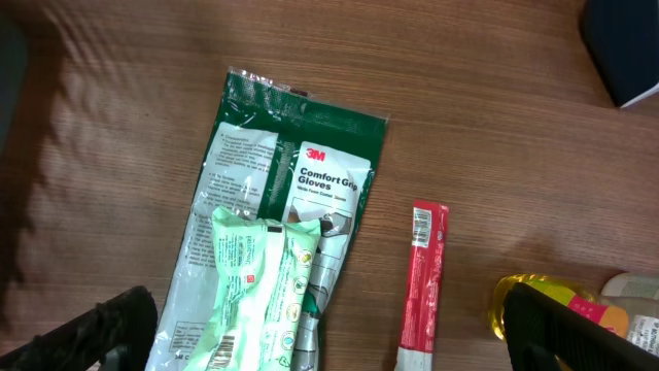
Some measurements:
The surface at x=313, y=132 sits 28.3 centimeters from the camera.
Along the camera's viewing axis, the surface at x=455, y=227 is 29.7 centimeters out.
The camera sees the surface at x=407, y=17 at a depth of 31.7 centimeters.
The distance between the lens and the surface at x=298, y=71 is 29.8 centimeters.
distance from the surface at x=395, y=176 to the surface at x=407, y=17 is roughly 15.5 centimeters
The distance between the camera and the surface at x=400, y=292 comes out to 28.4 centimeters.
